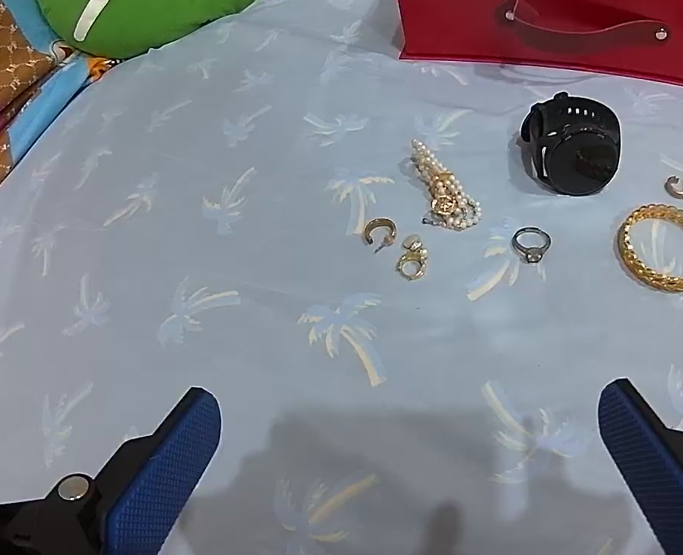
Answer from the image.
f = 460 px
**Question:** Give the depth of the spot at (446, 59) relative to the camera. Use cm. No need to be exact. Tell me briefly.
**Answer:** It's 37 cm away.

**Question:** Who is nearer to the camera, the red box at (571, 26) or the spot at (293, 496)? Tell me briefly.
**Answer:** The closer one is the spot at (293, 496).

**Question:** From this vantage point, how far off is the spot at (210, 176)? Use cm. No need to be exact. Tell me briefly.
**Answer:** Roughly 32 cm from the viewpoint.

